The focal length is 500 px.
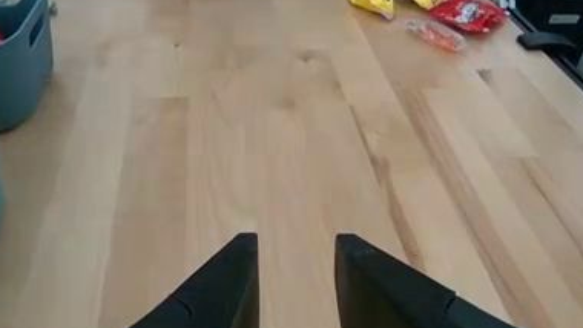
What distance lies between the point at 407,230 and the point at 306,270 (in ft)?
0.255

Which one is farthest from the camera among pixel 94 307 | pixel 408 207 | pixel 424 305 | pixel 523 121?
pixel 523 121

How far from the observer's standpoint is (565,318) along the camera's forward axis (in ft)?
0.973

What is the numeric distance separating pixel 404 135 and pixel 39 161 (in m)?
0.287

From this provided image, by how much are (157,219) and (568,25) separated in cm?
71.4

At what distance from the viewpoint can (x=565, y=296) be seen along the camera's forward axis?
1.010ft

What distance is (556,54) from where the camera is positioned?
1.785ft

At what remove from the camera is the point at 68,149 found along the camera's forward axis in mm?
371

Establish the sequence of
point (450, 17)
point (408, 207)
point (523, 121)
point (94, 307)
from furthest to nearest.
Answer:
point (450, 17) → point (523, 121) → point (408, 207) → point (94, 307)

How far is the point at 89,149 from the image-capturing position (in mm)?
373

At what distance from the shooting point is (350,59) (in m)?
0.503

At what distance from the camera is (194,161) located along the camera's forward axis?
372 millimetres

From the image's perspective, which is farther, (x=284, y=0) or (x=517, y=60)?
(x=284, y=0)

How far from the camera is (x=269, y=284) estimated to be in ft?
0.971

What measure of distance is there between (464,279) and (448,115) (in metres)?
0.175

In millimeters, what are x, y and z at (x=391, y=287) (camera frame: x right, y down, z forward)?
(16, 19, 79)

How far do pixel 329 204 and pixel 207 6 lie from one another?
1.069 ft

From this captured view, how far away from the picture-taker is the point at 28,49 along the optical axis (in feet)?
1.197

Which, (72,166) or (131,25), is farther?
(131,25)

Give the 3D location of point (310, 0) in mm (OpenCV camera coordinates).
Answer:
(22, -195, 596)

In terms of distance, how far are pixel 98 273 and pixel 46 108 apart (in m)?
0.185

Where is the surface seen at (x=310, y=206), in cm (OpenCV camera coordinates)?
(1.3, 2.9, 34.7)

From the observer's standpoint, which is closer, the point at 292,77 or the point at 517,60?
the point at 292,77
